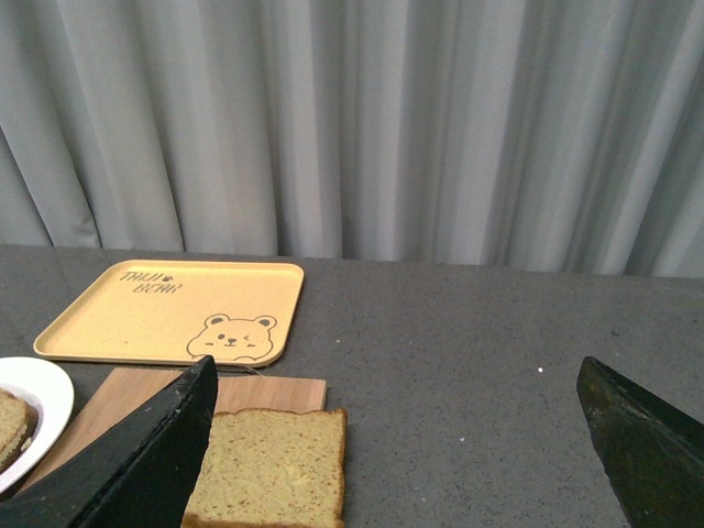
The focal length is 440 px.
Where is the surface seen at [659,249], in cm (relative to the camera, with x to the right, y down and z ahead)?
(48.4, -3.2, 68.4)

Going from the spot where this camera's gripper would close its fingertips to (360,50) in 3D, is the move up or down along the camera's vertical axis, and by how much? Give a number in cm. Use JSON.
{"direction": "up", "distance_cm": 32.7}

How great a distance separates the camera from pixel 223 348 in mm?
530

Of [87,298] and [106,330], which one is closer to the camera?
[106,330]

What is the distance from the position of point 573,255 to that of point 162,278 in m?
0.658

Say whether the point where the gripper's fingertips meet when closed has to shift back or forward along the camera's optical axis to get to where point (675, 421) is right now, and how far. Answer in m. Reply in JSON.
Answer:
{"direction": "back", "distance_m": 0.025}

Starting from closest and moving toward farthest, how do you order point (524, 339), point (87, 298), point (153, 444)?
point (153, 444) → point (524, 339) → point (87, 298)

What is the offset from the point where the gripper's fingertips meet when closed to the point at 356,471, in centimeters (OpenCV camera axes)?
(-0.4, 15.9, 29.0)

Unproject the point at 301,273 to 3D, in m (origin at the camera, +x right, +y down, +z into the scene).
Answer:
(-0.077, 0.006, 0.664)

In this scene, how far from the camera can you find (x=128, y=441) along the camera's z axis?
71 millimetres

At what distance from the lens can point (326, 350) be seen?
0.532 m

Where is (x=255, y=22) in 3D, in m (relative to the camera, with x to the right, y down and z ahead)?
(-0.129, -0.328, 0.578)

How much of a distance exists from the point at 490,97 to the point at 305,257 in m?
0.371

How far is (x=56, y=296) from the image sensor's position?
0.637 meters

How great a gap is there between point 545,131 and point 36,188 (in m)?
0.786

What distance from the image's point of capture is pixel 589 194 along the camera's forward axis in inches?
26.10

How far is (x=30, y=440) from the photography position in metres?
0.399

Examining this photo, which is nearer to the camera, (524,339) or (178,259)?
(524,339)

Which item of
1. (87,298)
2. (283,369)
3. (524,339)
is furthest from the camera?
(87,298)

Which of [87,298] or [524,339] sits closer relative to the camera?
[524,339]

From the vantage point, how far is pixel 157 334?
1.823 feet

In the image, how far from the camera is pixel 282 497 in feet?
1.119

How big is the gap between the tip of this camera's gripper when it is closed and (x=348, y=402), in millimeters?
379

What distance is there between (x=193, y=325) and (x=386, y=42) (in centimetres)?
45.3

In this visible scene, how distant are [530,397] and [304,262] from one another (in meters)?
0.404

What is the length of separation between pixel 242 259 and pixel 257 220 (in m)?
0.072

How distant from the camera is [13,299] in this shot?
2.067 ft
